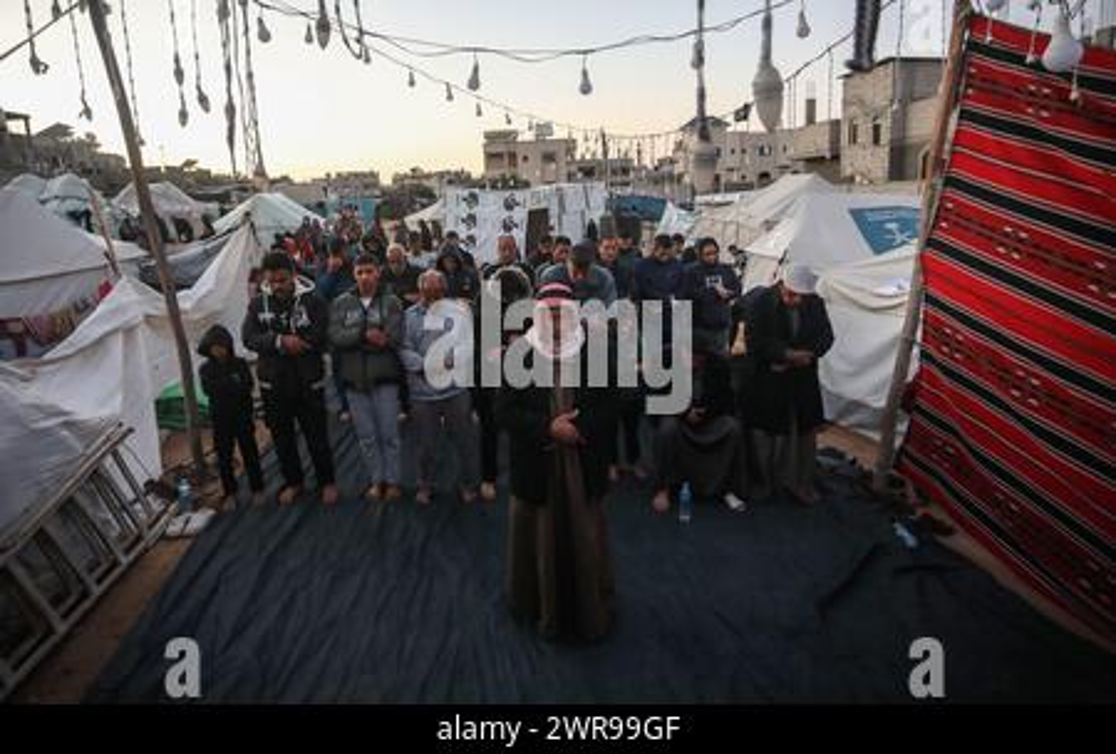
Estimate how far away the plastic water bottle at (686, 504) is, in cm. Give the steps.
Edges: (685, 482), (685, 523)
Physical span: about 29.4 cm
Apparent span = 523 - 482 = 41 px
Focal length: about 660 px
Depth = focal length * physical span / apparent span = 660 * 29.4 / 41 = 473.3 cm
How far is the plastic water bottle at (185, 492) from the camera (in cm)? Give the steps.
Edges: (183, 477), (186, 512)
Physical span: about 26.9 cm
Apparent span = sqrt((186 - 183)^2 + (512 - 477)^2) = 35 px
Depth = focal length * physical span / apparent span = 660 * 26.9 / 35 = 507.3 cm
